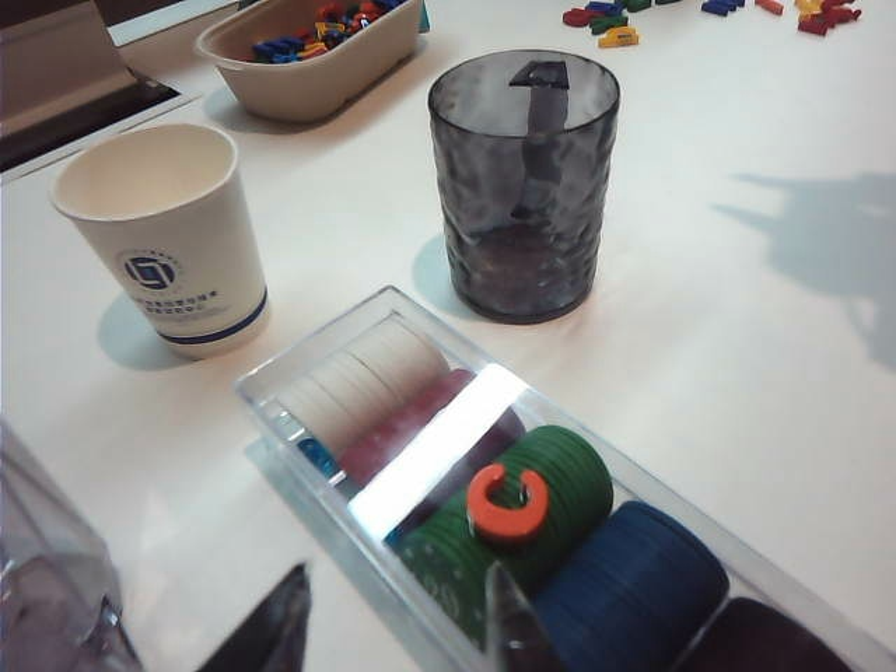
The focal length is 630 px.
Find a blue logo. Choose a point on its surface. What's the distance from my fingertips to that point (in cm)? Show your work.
Where the fingertips would meet: pixel (397, 592), depth ≈ 9.5 cm
Blue logo: pixel (150, 272), depth ≈ 25.2 cm
Ahead = object depth - fingertip depth = 25.2 - 9.5 = 15.7 cm
Right of the fingertips ≈ -11.3 cm
Down from the fingertips ≈ -6.4 cm
Distance = √(ahead² + right² + down²) = √(15.7² + (-11.3)² + (-6.4)²) = 20.4 cm
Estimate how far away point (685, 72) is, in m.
0.462
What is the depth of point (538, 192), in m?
0.246
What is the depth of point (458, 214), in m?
0.268
